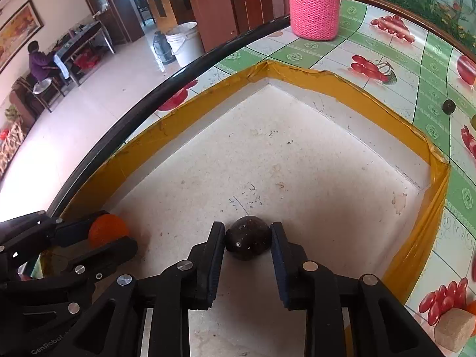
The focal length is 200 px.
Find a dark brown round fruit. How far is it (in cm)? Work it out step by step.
Location: (249, 235)
Endpoints: (228, 251), (266, 224)
Apparent size = sqrt((266 - 228)**2 + (251 - 224)**2) = 47 px
True size ~ 2.7 cm
Depth = focal length * true size / apparent size = 200 * 2.7 / 47 = 11.5 cm
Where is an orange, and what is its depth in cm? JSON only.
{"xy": [107, 228], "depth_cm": 11.4}
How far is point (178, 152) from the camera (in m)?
0.166
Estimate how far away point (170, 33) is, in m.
1.359
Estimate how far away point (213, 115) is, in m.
0.170
